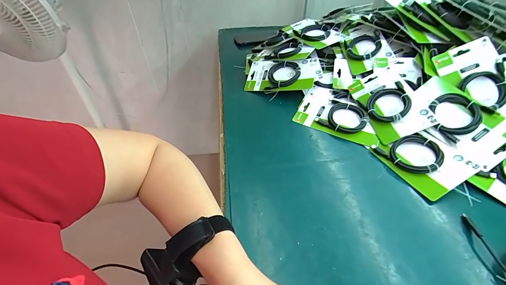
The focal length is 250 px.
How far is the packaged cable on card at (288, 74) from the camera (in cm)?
63.2
